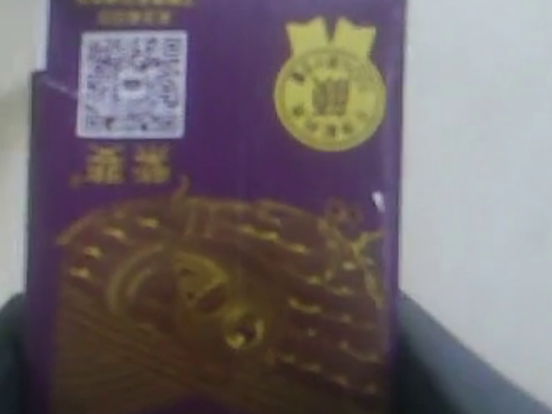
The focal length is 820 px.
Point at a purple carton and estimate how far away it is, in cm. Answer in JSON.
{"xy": [217, 132], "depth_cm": 10.2}
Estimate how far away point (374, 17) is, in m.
0.10
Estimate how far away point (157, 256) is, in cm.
10.1
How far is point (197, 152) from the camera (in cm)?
10.1
